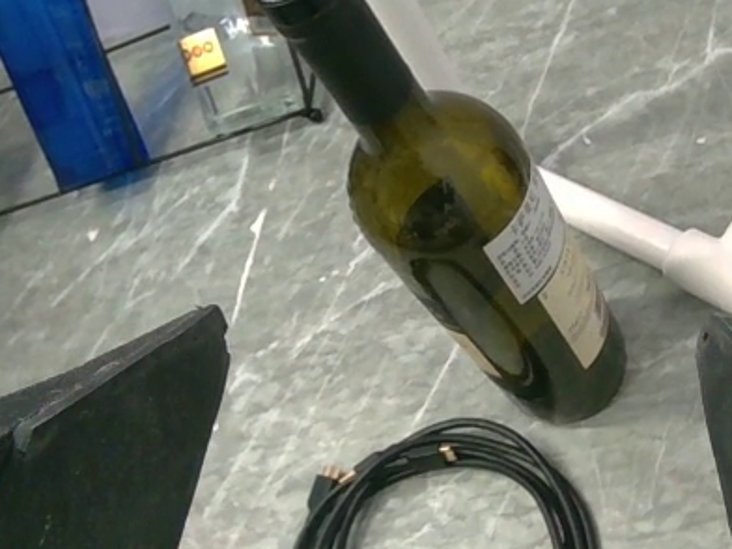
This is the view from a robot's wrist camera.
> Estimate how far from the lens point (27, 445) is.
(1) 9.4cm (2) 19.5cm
1
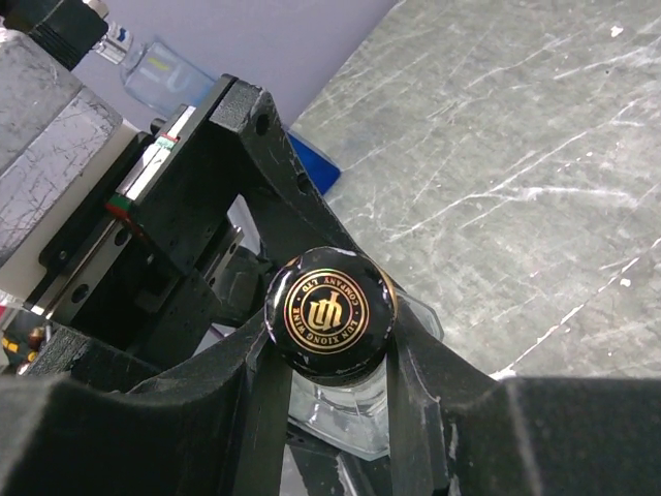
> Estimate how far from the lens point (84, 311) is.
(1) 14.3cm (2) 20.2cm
1
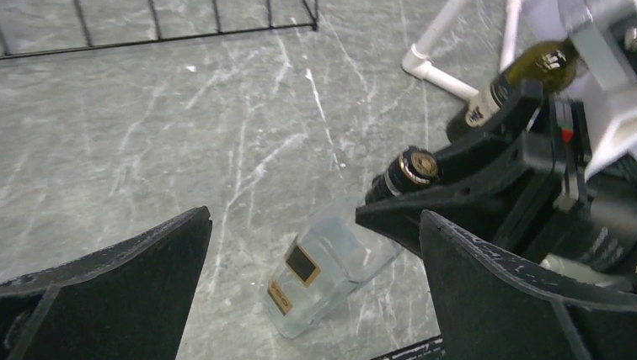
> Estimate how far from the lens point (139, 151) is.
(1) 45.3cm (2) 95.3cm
1
